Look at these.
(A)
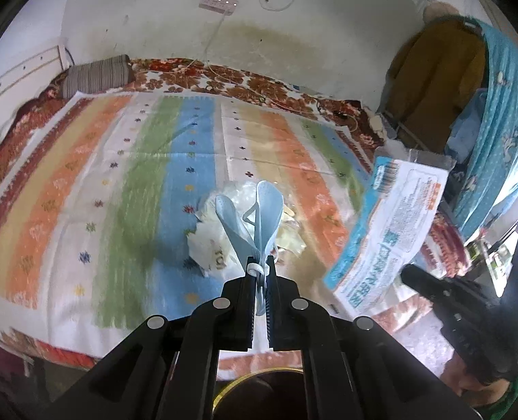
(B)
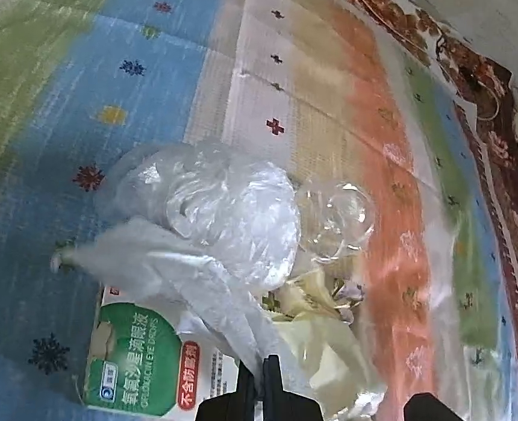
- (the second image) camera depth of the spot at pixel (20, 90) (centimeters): 22.3
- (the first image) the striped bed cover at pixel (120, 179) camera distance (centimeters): 37.8
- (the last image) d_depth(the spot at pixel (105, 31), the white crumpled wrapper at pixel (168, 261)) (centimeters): 14.6
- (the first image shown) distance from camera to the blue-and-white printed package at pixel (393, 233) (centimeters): 16.7
